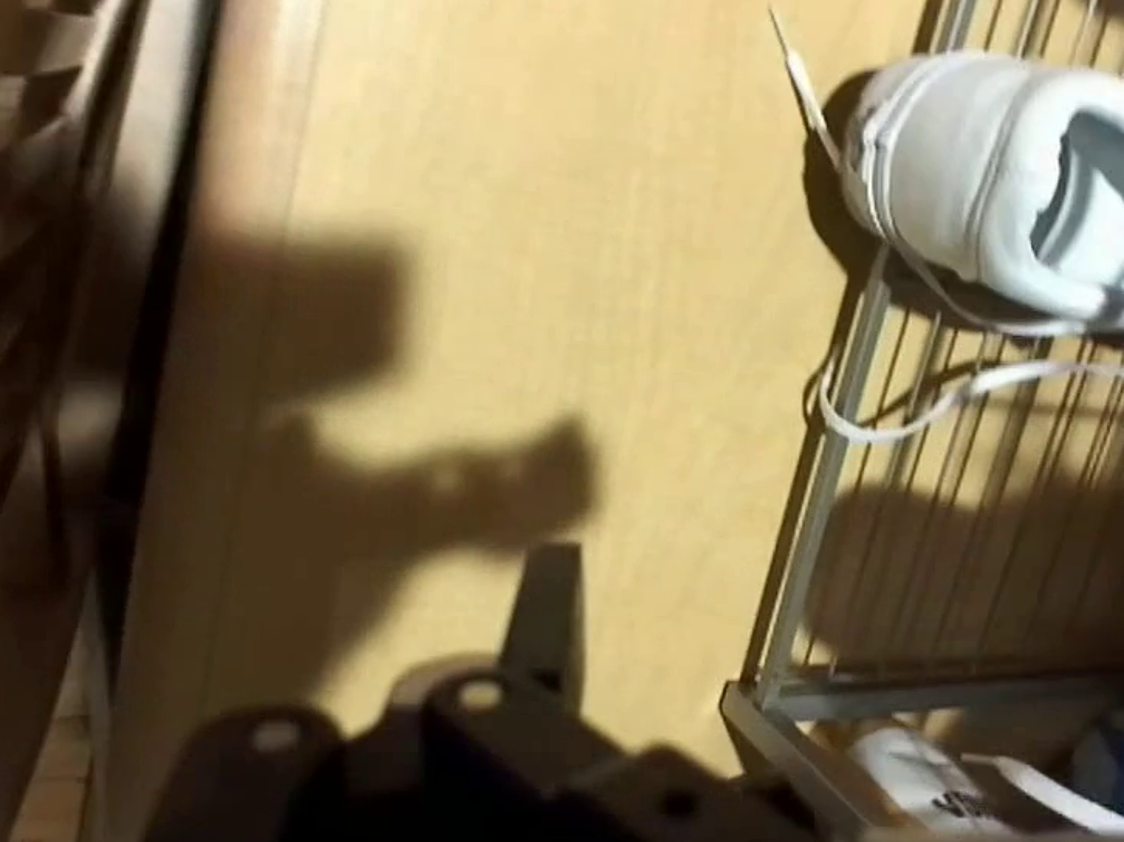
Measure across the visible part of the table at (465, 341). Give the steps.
Physical span ≈ 24.6 cm
Edge pixels: (182, 294), (796, 397)
Span in the image = sqrt((796 - 182)^2 + (397 - 294)^2) = 623 px
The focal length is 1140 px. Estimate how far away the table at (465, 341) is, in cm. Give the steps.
Depth = focal length * physical span / span in the image = 1140 * 24.6 / 623 = 45.0 cm
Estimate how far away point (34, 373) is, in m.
0.541
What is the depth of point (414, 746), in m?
0.113
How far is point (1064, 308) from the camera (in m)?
0.404
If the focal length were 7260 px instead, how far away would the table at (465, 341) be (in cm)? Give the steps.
Depth = focal length * physical span / span in the image = 7260 * 24.6 / 623 = 286.7 cm
